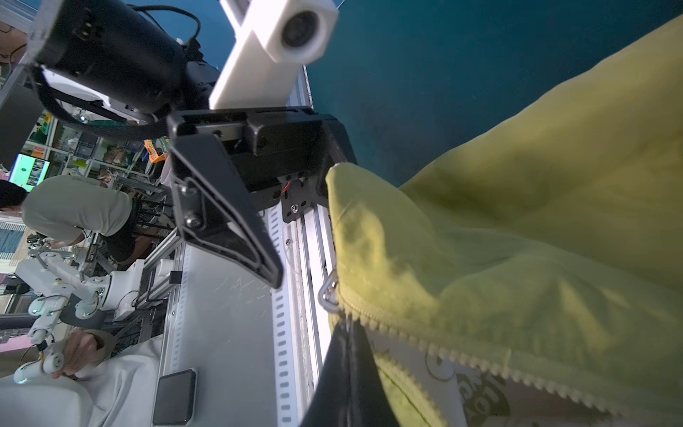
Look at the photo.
Estimate the distance between the camera and the spot at (626,73). Answer in inches. Return JSON.
Answer: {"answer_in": 5.2}
What's the range from the camera to the spot at (214,154), in inches? Return JSON.
Answer: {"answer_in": 4.8}
I want the one farther from the camera, the spot at (403,148) or the spot at (231,348). Return JSON.
Answer: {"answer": "spot at (231,348)"}
How far away does the spot at (237,394) sit from the point where this was shot, in inches? Return JSON.
Answer: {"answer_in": 14.3}
What's the distance from my viewpoint to the spot at (454,110), in inches? Return JSON.
Answer: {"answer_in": 10.1}
